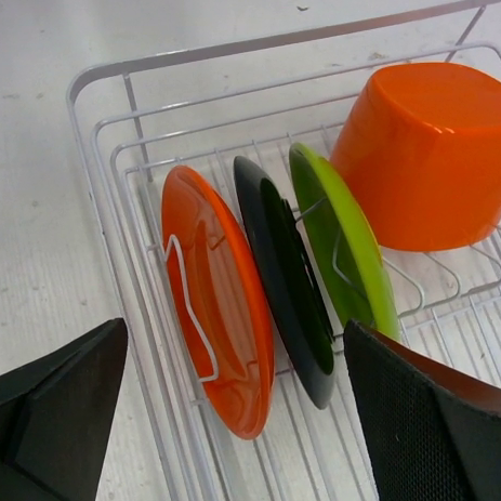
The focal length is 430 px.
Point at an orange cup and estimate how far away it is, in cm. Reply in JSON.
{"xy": [430, 148], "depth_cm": 22.3}
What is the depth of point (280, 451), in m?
0.297
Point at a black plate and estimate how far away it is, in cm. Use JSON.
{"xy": [286, 273], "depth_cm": 19.3}
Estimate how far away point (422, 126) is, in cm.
22.3
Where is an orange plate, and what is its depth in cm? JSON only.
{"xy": [225, 291], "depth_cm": 19.7}
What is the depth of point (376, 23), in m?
0.257
